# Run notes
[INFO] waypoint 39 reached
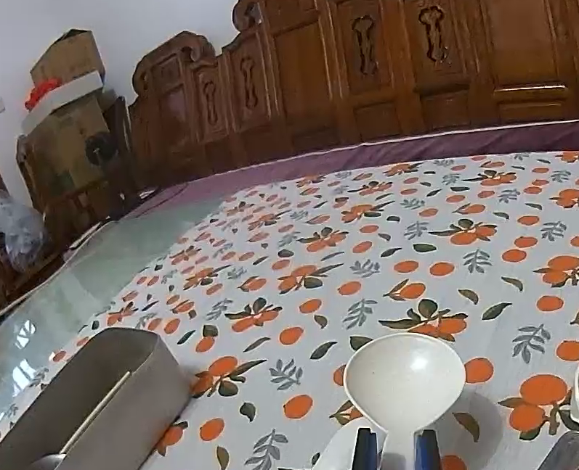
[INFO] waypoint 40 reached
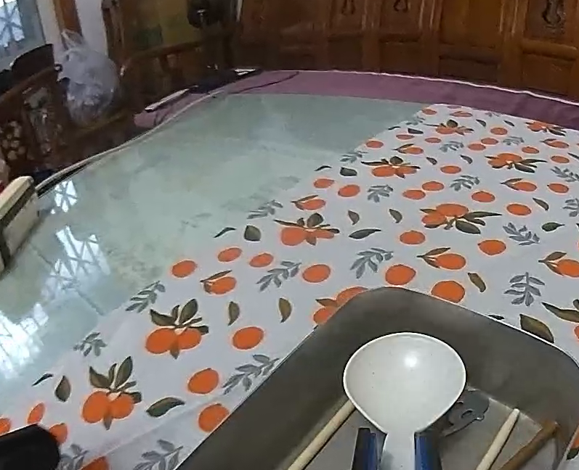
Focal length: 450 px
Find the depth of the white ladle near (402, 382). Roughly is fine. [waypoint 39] 19 cm.
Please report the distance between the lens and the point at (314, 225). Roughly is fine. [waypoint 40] Close to 39 cm.
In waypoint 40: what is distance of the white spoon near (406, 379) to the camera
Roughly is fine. It's 18 cm away.
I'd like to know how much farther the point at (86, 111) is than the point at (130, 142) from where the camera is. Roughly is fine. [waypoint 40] Looks like 84 cm.
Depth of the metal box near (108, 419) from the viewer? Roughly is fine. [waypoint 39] Approximately 28 cm.
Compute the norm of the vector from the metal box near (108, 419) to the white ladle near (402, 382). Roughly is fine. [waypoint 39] About 21 cm.
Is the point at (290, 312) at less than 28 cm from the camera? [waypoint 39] no
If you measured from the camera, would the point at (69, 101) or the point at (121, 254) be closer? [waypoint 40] The point at (121, 254).
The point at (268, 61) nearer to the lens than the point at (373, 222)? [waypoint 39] no
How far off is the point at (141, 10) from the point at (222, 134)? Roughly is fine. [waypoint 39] Close to 82 cm.
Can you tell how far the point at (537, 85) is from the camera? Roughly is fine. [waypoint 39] Close to 102 cm.
